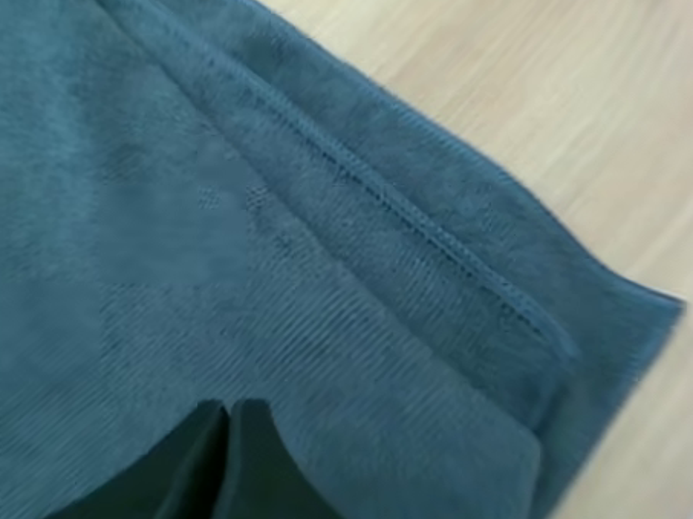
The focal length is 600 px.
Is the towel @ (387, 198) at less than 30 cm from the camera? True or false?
true
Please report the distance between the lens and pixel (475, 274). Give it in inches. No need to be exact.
7
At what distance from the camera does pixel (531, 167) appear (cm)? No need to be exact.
20
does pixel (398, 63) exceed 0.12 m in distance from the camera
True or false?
true
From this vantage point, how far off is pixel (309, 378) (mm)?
161
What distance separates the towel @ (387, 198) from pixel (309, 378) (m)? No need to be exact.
0.07
